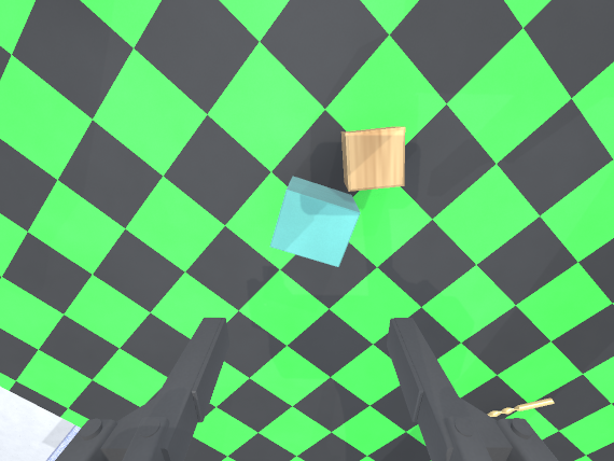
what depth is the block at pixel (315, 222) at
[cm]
Approx. 14.5 centimetres

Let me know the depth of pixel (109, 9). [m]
Approx. 0.151 metres

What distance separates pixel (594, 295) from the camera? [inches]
Approx. 7.8 inches

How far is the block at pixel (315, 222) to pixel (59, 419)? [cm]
Approx. 199.8 centimetres

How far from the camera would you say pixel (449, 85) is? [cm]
Approx. 15.7 centimetres

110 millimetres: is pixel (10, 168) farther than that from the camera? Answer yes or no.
Yes

